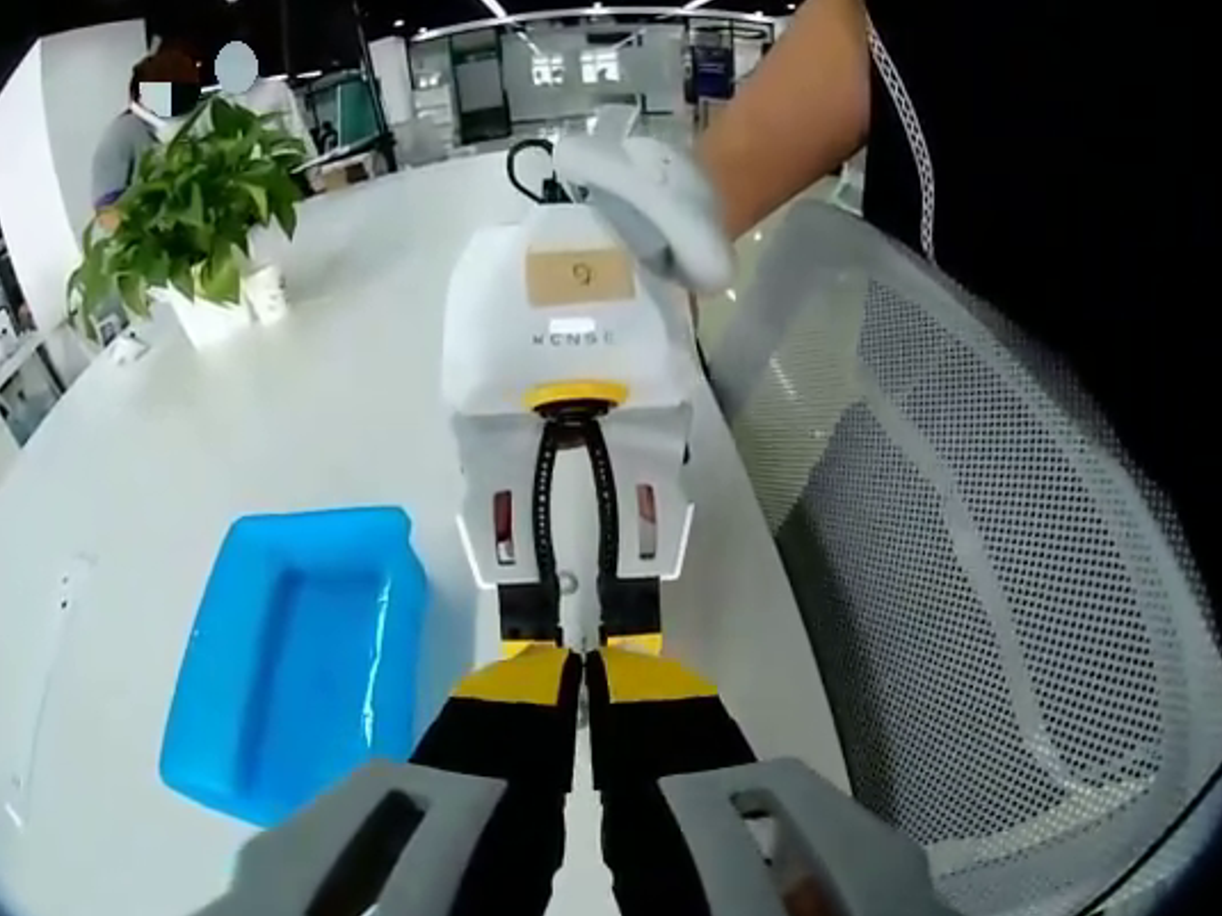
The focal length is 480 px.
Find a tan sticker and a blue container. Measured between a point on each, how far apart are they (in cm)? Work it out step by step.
Tan sticker: at (558, 275), depth ≈ 10.8 cm
Blue container: at (293, 686), depth ≈ 20.2 cm
Offset across the image ≈ 23.0 cm
Depth offset = 20.2 - 10.8 = 9.4 cm
Total distance = √(offset across the image² + depth offset²) = √(23.0² + 9.4²) = 24.8 cm
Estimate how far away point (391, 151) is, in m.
1.509
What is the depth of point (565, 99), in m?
4.522
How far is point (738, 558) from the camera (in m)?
0.251
